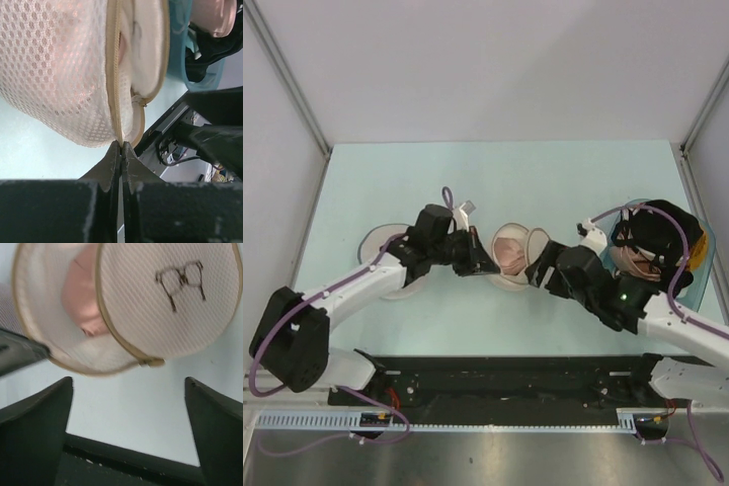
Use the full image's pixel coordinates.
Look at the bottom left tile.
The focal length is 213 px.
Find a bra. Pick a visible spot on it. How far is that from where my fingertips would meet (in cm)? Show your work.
Where the fingertips would meet: pixel (128, 382), depth ≈ 14.9 cm
Bra: pixel (81, 297), depth ≈ 21.0 cm
Ahead = object depth - fingertip depth = 21.0 - 14.9 = 6.1 cm
Right of the fingertips ≈ -4.7 cm
Down from the fingertips ≈ -7.7 cm
Straight-line distance = sqrt(ahead^2 + right^2 + down^2) = sqrt(6.1^2 + (-4.7)^2 + (-7.7)^2) = 10.9 cm
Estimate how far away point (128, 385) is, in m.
0.320
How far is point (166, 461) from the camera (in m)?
0.297
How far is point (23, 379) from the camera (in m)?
0.464
